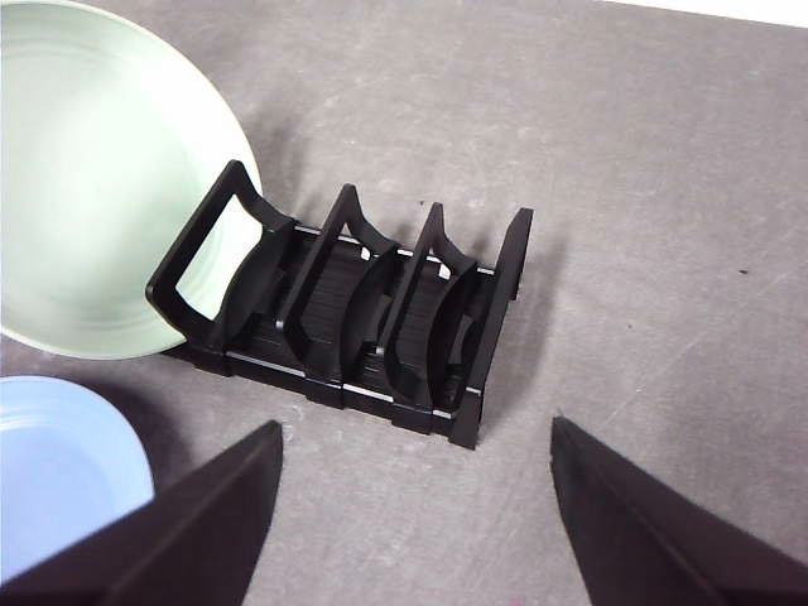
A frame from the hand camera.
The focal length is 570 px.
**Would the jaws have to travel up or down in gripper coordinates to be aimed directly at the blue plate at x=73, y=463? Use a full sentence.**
To aim directly at the blue plate at x=73, y=463, the end effector must shift, in its own frame, down.

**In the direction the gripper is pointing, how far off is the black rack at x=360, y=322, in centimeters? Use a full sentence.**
Along where the gripper points, the separation between its tips and the black rack at x=360, y=322 is 22.3 centimeters.

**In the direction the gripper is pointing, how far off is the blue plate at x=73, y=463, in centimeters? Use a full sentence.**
Along where the gripper points, the separation between its tips and the blue plate at x=73, y=463 is 17.0 centimeters.

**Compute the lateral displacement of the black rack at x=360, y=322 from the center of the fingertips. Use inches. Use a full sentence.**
The left/right gap between the gripper fingers and the black rack at x=360, y=322 measures 1.3 inches to the left.

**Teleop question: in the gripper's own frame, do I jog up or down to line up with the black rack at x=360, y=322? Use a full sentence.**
In the end effector's frame, pointing straight at the black rack at x=360, y=322 requires the gripper to move down.

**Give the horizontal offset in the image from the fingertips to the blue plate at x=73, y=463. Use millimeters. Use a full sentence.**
The horizontal offset in the image from the tool tip to the blue plate at x=73, y=463 is 197 millimeters to the left.

